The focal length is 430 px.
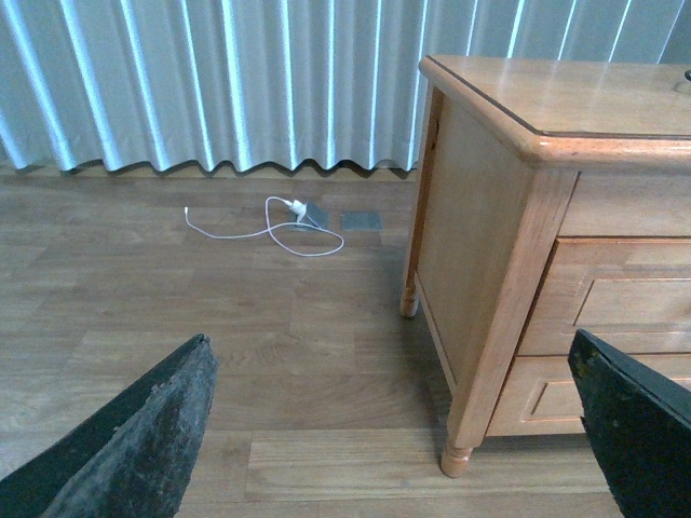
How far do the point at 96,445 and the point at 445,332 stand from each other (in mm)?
618

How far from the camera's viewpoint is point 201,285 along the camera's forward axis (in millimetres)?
1011

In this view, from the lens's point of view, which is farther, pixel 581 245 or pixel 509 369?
pixel 509 369

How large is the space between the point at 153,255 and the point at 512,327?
940 millimetres

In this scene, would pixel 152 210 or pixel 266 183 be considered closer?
pixel 152 210

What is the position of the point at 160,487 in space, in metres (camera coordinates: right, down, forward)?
(-0.035, 0.042, 0.081)

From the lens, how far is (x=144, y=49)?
1304mm

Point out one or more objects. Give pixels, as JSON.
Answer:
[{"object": "white cable", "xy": [269, 228]}]

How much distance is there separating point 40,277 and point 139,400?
3.806 ft

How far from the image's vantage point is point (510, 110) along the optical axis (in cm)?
37.6

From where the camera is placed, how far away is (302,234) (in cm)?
122.5

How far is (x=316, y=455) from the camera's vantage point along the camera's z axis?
2.167 feet

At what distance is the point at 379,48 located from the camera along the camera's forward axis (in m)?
1.36

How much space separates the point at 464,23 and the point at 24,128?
4.875 ft

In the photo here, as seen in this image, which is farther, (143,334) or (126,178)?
(126,178)

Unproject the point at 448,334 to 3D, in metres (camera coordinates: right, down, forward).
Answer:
(0.151, 0.101, 0.627)

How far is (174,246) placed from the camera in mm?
1141

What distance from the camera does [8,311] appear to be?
915mm
